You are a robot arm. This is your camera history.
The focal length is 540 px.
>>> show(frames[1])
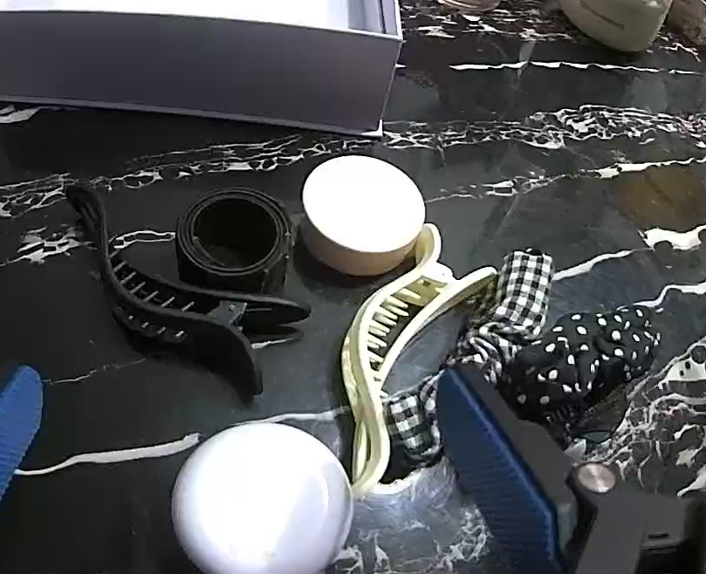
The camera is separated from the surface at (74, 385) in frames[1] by 0.173 metres.
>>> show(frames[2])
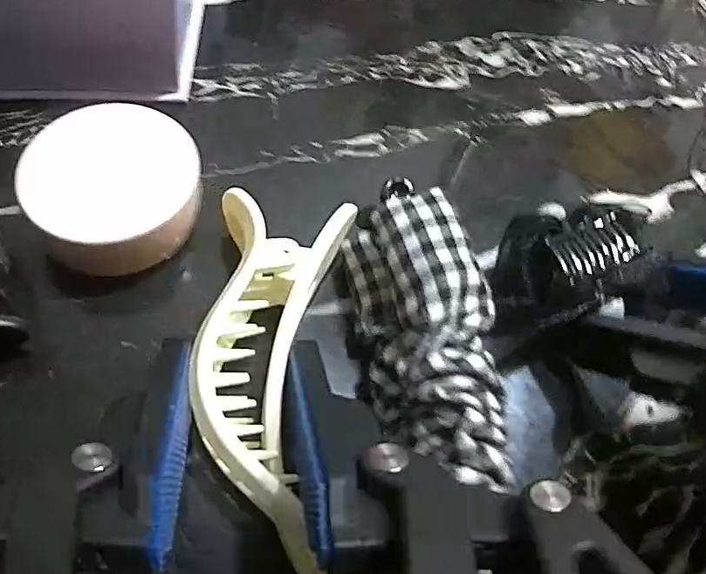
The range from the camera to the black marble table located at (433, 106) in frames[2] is 0.201 metres.
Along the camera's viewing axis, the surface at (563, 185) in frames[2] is 0.196 metres out.
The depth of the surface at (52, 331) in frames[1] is 0.181 metres.
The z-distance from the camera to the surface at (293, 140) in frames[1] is 0.255 metres.
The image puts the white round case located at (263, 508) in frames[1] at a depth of 0.134 metres.
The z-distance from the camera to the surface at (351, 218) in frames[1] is 0.209 metres.
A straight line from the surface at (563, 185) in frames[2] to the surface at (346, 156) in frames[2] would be 0.087 metres long.
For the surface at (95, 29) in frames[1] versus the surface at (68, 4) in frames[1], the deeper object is the surface at (68, 4) in frames[1].
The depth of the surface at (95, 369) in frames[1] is 0.178 metres.
